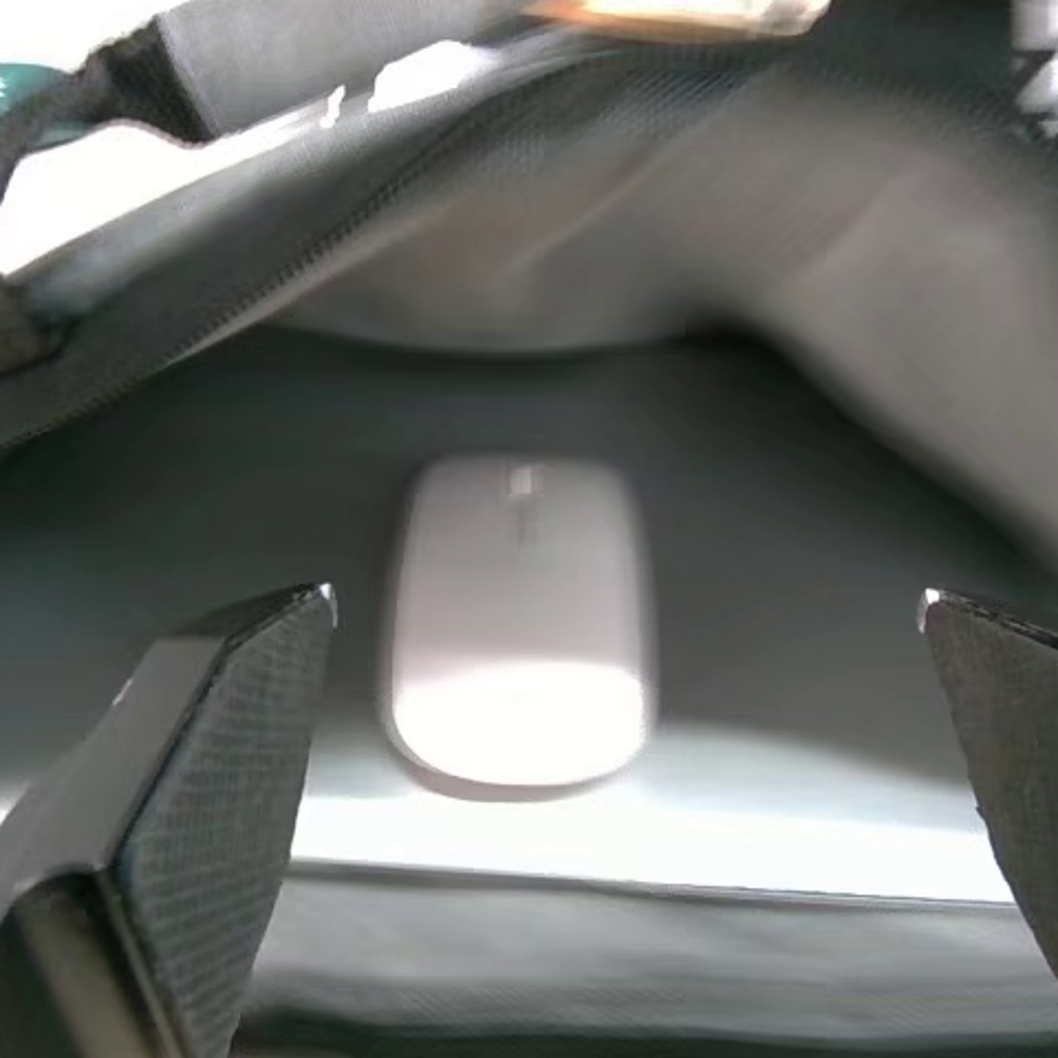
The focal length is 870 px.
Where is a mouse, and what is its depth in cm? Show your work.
Position in the image: (523, 607)
Edge pixels: (393, 622), (649, 622)
Size in the image = 649 - 393 = 256 px
Physical size ≈ 6.1 cm
Depth = focal length · physical size / size in the image = 870 · 6.1 / 256 = 20.7 cm
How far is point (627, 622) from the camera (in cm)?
20.8
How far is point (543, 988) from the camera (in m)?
0.17
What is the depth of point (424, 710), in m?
0.19
